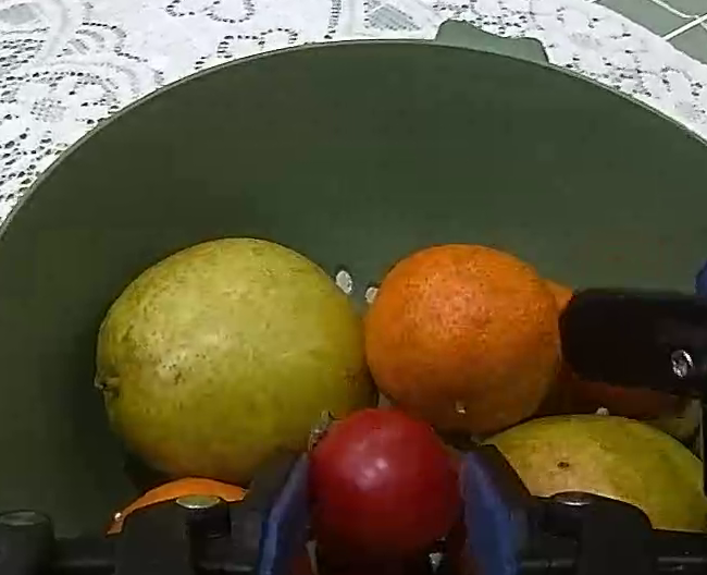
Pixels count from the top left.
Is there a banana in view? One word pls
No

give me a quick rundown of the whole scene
A green container holding several pieces of fruit, including oranges and yellow-green ones, sits on a white lace-patterned cloth. A gripper with dark and blue parts reaches in from the bottom of the frame, with a round red item between its jaws.

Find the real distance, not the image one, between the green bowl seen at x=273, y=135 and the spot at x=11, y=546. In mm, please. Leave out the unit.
151

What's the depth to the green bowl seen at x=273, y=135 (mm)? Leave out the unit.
220

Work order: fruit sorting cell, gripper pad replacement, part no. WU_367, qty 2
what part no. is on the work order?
The part number is WU_367.

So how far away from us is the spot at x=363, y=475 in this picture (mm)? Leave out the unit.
147

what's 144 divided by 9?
It's 16

